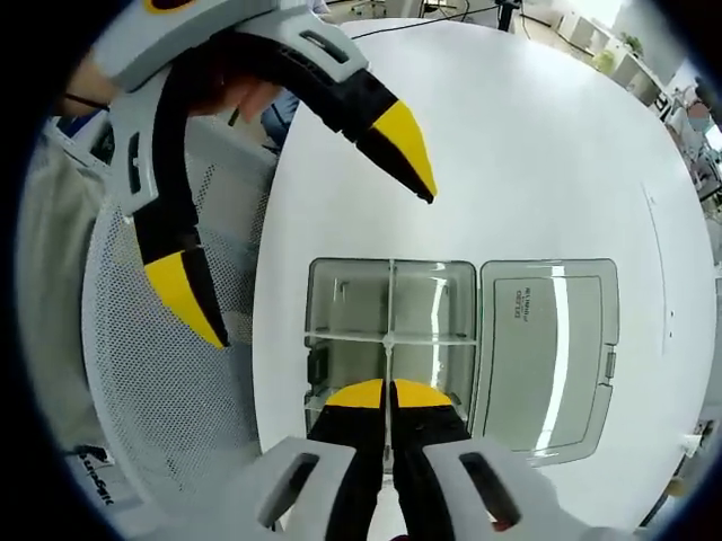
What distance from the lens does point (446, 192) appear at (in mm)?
215

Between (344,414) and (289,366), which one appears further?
(289,366)

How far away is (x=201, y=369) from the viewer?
0.177m

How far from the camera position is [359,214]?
0.218 metres

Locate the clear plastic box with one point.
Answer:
(327,295)

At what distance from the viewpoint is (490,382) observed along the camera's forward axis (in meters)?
0.148

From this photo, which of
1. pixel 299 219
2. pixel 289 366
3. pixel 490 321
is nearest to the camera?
pixel 490 321

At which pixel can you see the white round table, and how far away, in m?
(531,147), 0.218 m

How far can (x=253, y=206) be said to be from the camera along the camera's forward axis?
233 mm

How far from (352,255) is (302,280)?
5.2 centimetres

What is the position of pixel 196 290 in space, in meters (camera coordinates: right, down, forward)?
(-0.075, 0.006, 0.076)

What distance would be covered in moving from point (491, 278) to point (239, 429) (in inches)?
11.56

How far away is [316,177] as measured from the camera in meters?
0.230

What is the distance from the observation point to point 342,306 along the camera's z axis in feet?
0.667

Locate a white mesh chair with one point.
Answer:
[169, 373]

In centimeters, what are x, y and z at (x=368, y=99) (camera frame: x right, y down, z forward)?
(-0.5, -7.0, 7.6)

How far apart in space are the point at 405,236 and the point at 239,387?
24.0cm

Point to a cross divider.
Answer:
(389,336)

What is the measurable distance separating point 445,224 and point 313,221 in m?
0.125

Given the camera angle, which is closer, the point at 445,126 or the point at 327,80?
the point at 327,80

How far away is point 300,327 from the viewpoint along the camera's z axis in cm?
20.4

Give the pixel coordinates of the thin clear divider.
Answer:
(386, 363)
